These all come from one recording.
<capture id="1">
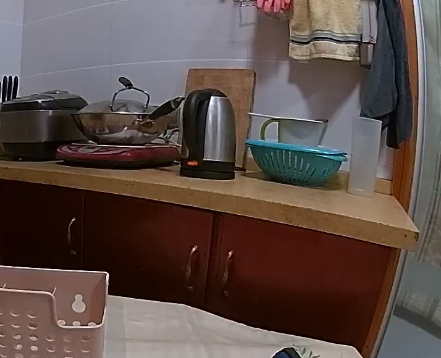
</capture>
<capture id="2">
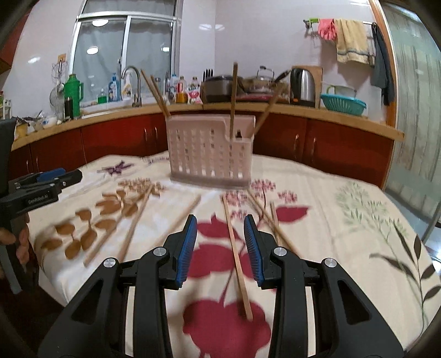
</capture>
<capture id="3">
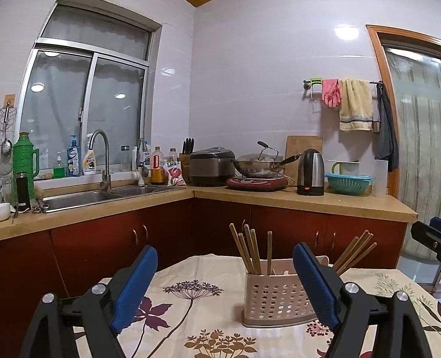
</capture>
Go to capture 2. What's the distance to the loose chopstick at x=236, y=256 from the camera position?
The camera is 0.191 metres from the loose chopstick at x=236, y=256.

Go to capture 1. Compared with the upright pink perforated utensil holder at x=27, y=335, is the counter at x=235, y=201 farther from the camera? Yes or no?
Yes

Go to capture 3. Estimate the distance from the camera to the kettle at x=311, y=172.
Around 0.897 metres.

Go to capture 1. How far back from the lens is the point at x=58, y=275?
Its depth is about 0.394 metres.

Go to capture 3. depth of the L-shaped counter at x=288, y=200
The L-shaped counter at x=288, y=200 sits about 0.821 metres away.

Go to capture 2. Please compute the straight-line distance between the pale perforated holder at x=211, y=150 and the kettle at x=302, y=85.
roughly 0.705 metres

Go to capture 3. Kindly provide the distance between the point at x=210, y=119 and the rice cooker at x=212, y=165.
0.679 metres

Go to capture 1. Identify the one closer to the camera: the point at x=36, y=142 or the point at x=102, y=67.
The point at x=36, y=142 sits closer.

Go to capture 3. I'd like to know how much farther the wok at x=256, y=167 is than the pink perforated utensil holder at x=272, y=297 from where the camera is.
0.789 metres farther.

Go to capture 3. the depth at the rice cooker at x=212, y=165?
Estimated at 1.223 metres.

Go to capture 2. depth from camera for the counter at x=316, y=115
I'd estimate 0.557 metres.

